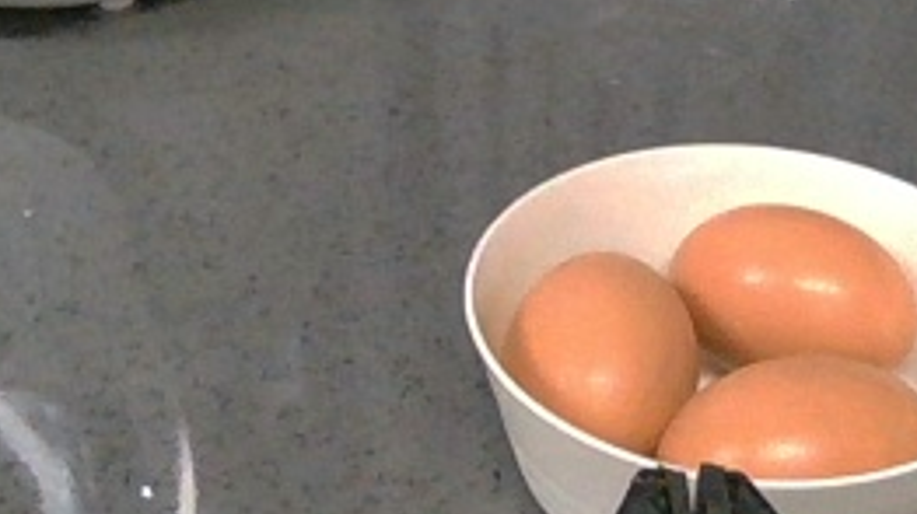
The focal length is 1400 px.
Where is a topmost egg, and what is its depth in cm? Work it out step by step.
Pixel: (771, 277)
Edge pixels: (673, 281), (911, 286)
Apparent size = √((911 − 673)² + (286 − 281)²) = 238 px
Actual size ≈ 5.2 cm
Depth = focal length × actual size / apparent size = 1400 × 5.2 / 238 = 30.6 cm
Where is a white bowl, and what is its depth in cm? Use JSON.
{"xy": [631, 201], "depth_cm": 32.7}
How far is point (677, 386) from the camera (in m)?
0.281
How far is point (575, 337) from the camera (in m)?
0.283
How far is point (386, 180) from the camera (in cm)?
41.0
